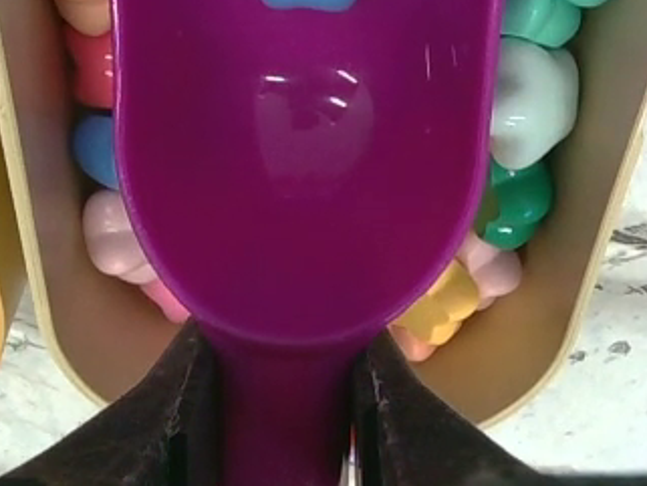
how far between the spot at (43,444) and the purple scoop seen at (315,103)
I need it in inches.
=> 6 in
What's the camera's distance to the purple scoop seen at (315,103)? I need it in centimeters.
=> 14 cm
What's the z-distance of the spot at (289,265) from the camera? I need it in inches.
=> 5 in
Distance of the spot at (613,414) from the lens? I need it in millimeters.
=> 236 mm
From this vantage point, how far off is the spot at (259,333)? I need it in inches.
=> 5 in
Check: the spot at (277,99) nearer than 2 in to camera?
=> No
